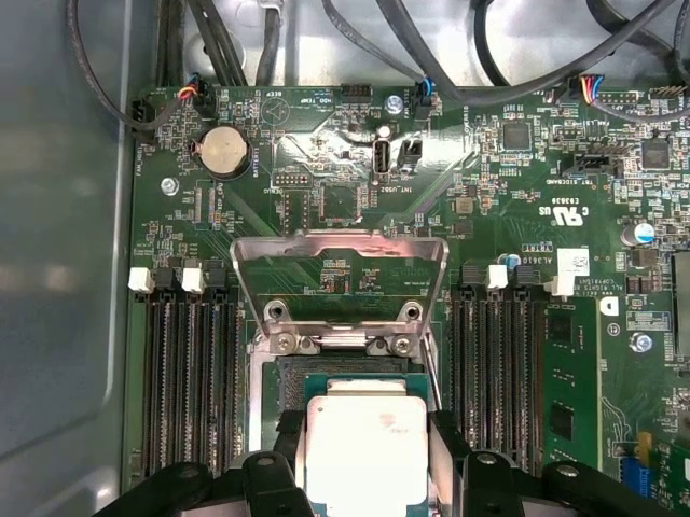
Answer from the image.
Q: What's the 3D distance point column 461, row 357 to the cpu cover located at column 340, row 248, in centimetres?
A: 6.6
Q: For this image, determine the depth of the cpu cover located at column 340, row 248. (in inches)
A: 7.0
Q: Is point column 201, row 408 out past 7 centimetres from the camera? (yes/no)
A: yes
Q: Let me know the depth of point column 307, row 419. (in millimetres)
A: 152
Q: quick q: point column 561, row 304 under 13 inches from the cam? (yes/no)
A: yes
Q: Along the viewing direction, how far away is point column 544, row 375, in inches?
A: 6.4
